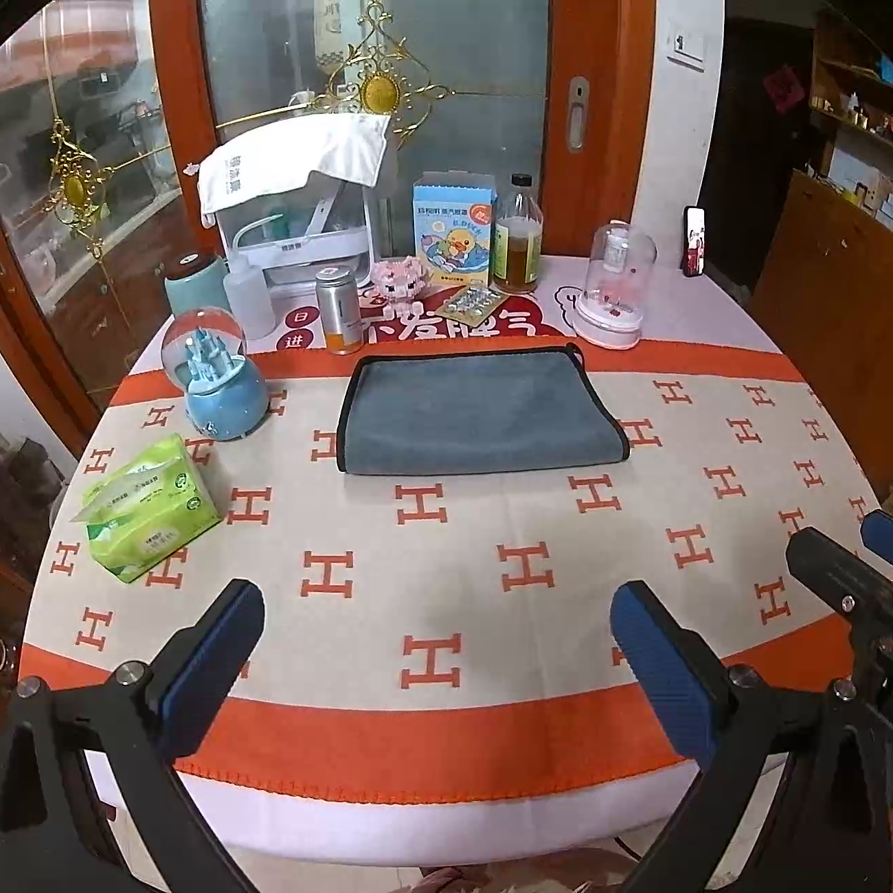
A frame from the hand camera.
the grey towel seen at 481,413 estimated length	0.297 m
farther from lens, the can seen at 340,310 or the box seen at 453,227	the box
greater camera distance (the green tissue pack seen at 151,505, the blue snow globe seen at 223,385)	the blue snow globe
